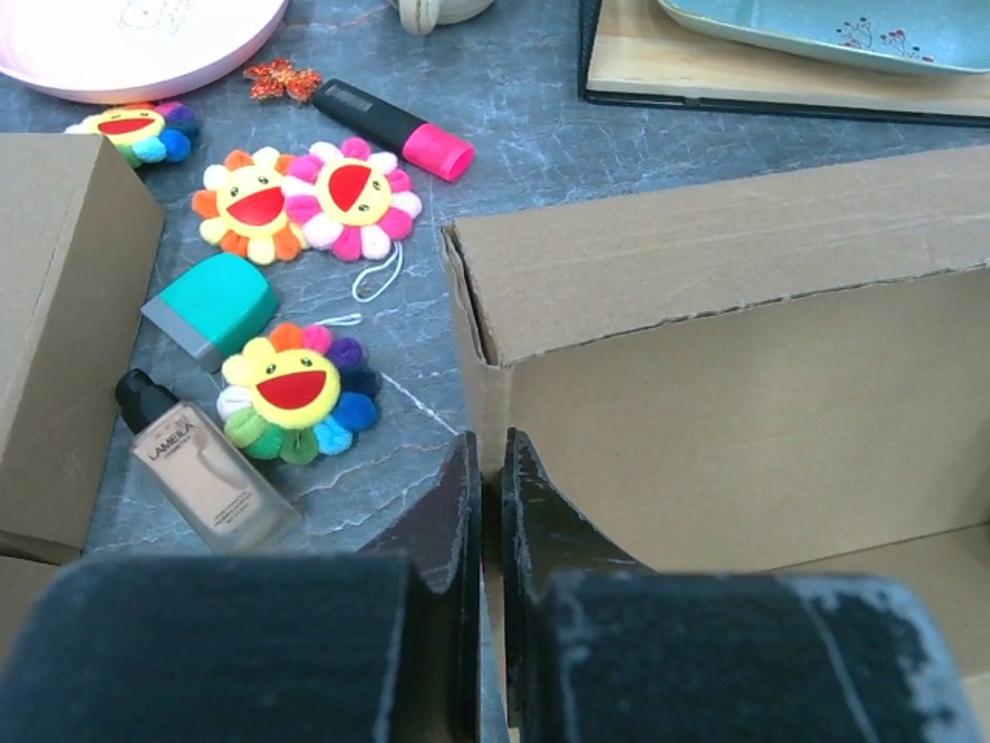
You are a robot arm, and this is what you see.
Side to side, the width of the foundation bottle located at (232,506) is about 3.1 cm.
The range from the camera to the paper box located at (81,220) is 25.9 cm.
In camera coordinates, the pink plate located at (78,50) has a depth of 37.7 cm.
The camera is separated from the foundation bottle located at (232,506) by 24.1 cm.
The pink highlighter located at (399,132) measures 2.4 cm across.
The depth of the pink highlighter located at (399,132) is 34.5 cm.
